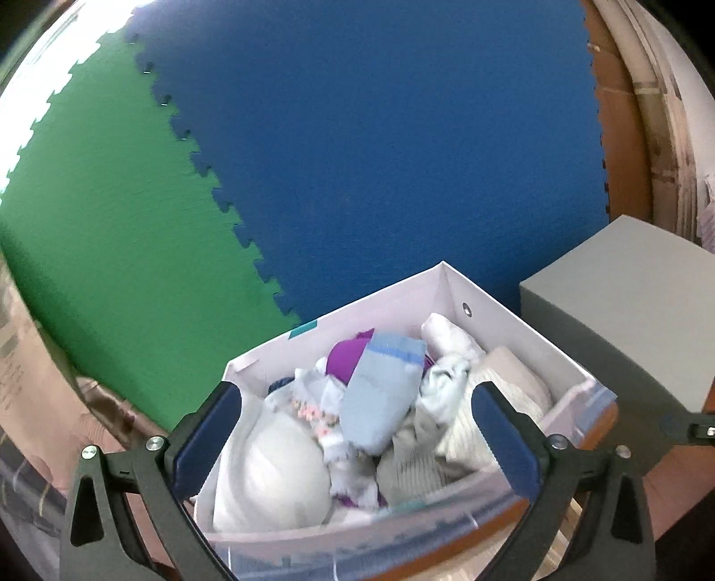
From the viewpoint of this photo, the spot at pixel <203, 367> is 51.7 centimetres away.
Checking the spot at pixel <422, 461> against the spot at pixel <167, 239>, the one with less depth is the spot at pixel <422, 461>.
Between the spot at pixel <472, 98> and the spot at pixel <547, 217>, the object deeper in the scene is the spot at pixel <547, 217>.
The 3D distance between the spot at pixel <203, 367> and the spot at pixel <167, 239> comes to 27.9 centimetres.
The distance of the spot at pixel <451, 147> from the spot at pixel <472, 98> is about 12.1 centimetres.
